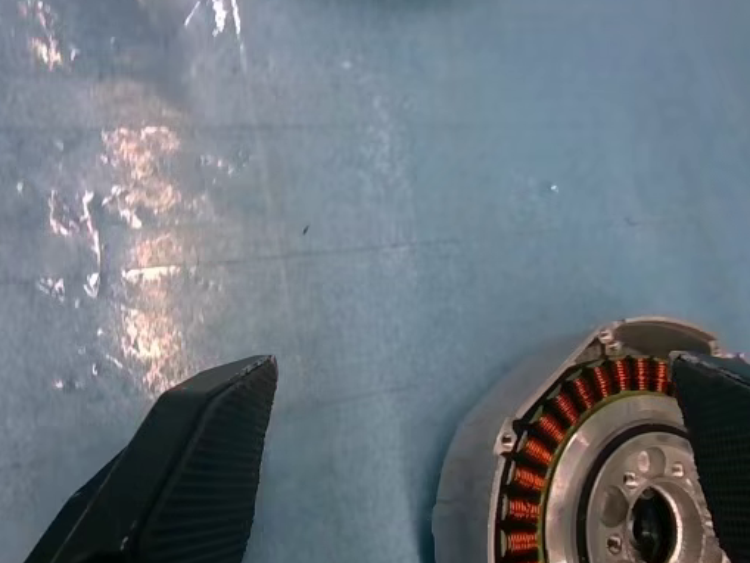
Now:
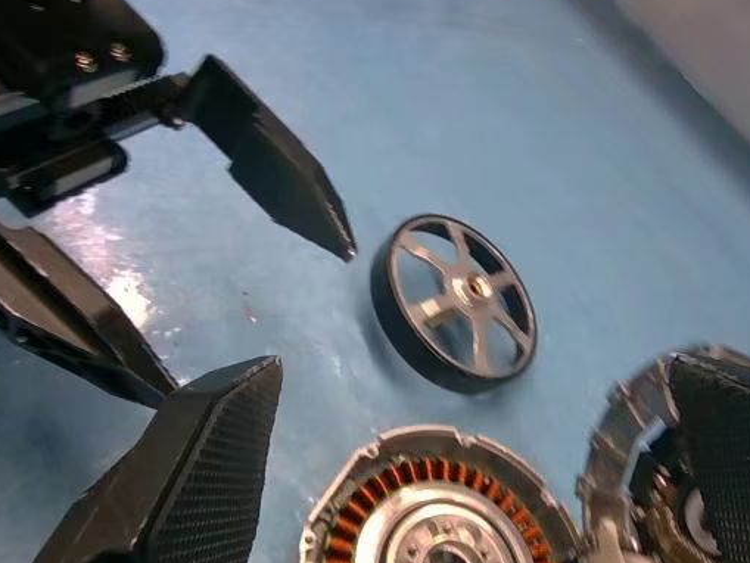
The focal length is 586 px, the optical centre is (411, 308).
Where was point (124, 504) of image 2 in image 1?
on the gripper
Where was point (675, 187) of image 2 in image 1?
out of view
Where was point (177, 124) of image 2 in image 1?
out of view
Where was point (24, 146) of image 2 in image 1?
out of view
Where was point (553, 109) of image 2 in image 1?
out of view
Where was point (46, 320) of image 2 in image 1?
out of view
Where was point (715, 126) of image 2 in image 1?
out of view
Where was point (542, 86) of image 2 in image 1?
out of view
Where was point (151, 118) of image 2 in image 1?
out of view
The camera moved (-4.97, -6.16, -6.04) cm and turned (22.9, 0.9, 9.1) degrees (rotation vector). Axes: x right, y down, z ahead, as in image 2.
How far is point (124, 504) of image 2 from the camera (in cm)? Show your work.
In image 1: it moves with the camera, so can't triangulate
Depth by eye ≈ 6.1 cm
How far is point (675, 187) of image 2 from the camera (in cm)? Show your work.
In image 1: out of view, so can't triangulate
Depth by eye ≈ 50.3 cm
